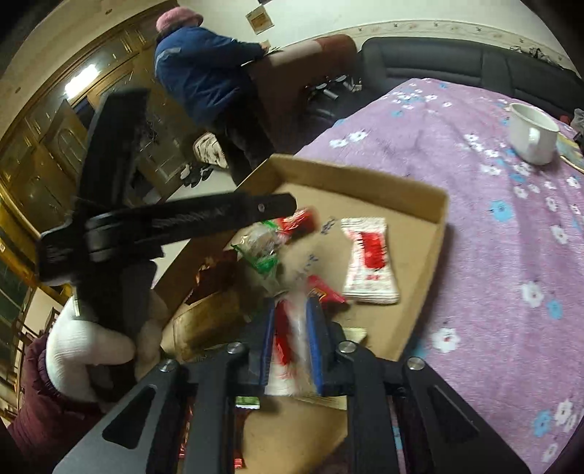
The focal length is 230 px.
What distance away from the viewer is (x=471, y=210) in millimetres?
163

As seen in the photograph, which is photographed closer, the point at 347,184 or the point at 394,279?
the point at 394,279

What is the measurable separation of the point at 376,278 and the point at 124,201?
164 millimetres

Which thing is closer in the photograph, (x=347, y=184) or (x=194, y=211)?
(x=194, y=211)

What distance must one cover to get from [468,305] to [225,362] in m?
0.16

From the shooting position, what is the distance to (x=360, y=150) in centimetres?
27.3

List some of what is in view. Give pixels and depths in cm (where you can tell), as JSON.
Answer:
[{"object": "blue jacket", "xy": [197, 73], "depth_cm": 69.0}, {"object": "flat white sachet", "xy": [369, 261], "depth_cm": 15.7}, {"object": "red-and-white packet", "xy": [288, 339]}]

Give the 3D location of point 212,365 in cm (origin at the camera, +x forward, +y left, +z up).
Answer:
(6.8, 2.8, -4.3)

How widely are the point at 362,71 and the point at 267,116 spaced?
0.76m

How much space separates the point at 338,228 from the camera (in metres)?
0.21

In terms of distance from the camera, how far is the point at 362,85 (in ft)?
3.72

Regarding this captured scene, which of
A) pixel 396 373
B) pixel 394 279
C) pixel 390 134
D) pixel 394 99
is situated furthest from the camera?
pixel 394 99

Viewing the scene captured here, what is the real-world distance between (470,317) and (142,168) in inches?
123.00

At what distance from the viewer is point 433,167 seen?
8.30 inches

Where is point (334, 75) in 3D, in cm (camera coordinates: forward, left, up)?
(116.9, -29.0, 114.7)

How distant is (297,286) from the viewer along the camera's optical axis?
18.1cm

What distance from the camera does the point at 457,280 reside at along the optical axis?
0.14 metres

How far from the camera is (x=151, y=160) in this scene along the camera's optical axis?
2.31m
